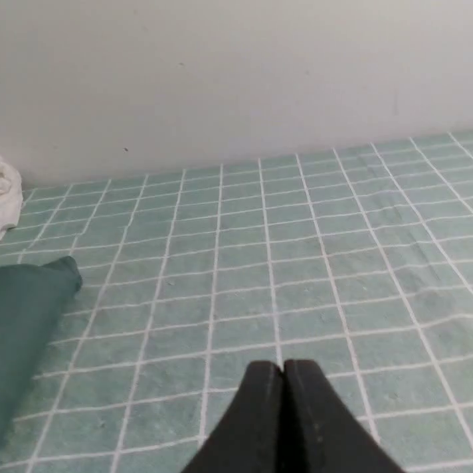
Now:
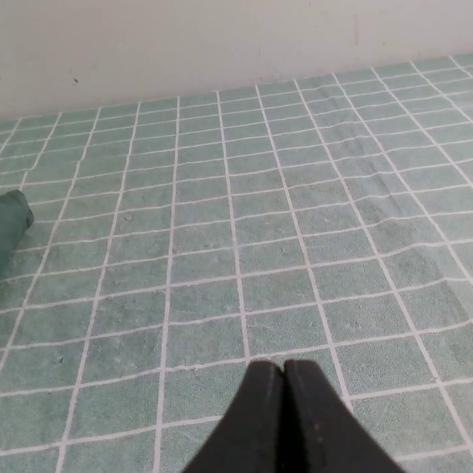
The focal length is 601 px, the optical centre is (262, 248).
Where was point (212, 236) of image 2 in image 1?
[252, 303]
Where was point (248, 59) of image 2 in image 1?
[288, 130]
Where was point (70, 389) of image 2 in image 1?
[110, 455]
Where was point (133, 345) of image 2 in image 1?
[173, 411]
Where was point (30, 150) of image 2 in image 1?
[81, 215]
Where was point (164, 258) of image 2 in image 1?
[205, 323]
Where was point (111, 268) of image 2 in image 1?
[154, 333]
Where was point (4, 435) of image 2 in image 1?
out of view
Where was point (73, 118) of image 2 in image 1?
[121, 185]
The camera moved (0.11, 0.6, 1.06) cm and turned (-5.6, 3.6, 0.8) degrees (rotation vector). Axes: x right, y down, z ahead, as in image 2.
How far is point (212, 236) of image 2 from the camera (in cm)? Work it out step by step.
In image 1: (252, 303)
Lens distortion: small
Corrected for the turn = (252, 303) rotated by (5.6, -3.6, -0.8) degrees = (215, 245)
Disparity in y = 245 - 236 = 9 px, too small to triangulate
Depth ≈ 46.1 cm
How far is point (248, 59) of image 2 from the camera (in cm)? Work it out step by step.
In image 1: (288, 130)
Lens distortion: small
Corrected for the turn = (288, 130) rotated by (5.6, -3.6, -0.8) degrees = (248, 68)
Disparity in y = 68 - 59 = 9 px, too small to triangulate
Depth ≈ 73.8 cm
